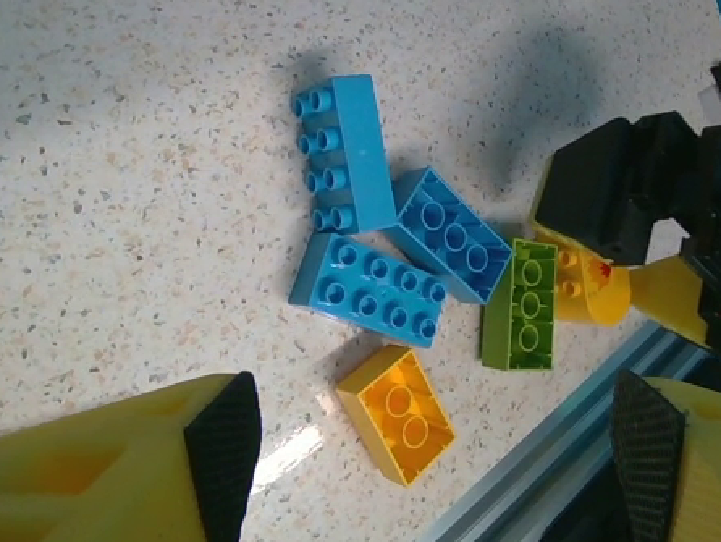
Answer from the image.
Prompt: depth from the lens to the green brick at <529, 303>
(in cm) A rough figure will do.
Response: 32

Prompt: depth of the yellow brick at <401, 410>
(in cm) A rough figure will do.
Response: 27

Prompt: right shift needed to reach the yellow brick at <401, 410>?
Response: No.

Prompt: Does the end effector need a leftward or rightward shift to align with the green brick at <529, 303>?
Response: right

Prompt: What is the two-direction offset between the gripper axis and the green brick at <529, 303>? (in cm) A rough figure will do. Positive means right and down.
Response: [5, 13]

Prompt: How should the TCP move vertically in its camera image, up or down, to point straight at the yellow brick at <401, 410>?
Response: down

